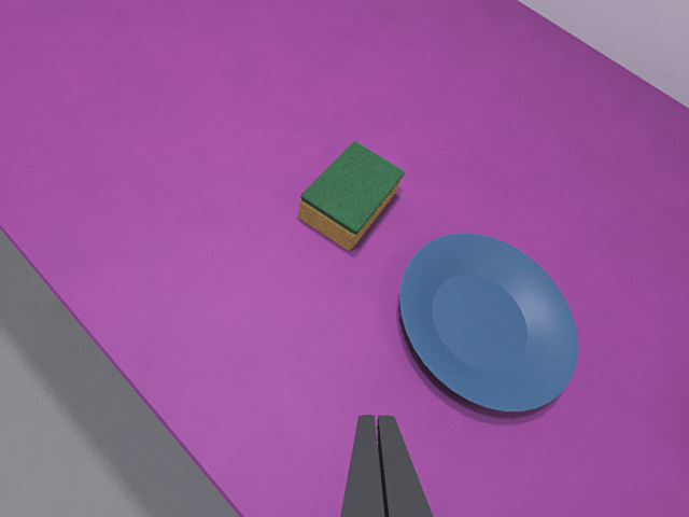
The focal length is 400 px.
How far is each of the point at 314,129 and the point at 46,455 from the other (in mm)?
959

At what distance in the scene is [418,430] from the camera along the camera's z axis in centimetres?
28.7

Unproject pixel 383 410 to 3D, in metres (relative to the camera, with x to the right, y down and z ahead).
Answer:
(0.029, 0.111, 0.289)

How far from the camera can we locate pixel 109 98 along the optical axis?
0.386 metres

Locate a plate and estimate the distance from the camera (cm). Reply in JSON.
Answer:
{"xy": [489, 322], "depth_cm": 34.0}

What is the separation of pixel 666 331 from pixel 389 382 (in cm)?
28.6

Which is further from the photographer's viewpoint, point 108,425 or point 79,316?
point 108,425

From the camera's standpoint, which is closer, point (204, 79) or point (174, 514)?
point (204, 79)

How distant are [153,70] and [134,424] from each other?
2.755 ft

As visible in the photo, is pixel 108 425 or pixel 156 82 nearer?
pixel 156 82

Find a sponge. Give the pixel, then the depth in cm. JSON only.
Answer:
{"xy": [349, 195], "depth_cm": 34.2}

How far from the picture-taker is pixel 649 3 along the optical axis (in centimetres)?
57.3

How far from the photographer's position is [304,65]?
1.552ft

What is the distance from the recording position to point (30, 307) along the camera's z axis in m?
1.023

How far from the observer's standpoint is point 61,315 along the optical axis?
1.029 meters

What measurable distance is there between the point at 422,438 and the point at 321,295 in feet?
0.428

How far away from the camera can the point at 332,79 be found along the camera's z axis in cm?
47.0

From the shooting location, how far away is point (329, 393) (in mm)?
288

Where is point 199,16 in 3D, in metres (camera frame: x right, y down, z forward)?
(-0.174, -0.291, 0.480)
